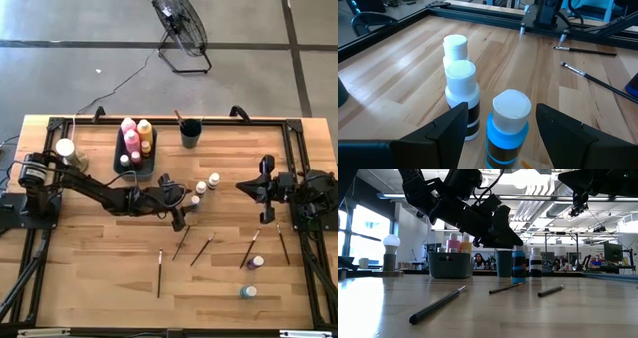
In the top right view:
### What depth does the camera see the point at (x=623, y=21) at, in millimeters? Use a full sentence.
The range from the camera to the point at (x=623, y=21) is 343 millimeters.

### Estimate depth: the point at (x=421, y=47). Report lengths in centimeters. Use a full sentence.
Measured from the camera, the point at (x=421, y=47) is 34.6 centimeters away.

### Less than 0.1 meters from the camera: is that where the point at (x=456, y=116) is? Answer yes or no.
yes

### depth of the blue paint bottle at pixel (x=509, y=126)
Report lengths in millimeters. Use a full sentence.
In this image, the depth of the blue paint bottle at pixel (x=509, y=126) is roughly 104 millimeters.

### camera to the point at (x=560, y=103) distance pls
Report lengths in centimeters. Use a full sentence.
The z-distance from the camera to the point at (x=560, y=103) is 23.6 centimeters.

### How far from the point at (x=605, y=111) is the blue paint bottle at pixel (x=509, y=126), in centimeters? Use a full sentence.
A string stretched from the blue paint bottle at pixel (x=509, y=126) to the point at (x=605, y=111) would measure 20.4 centimeters.

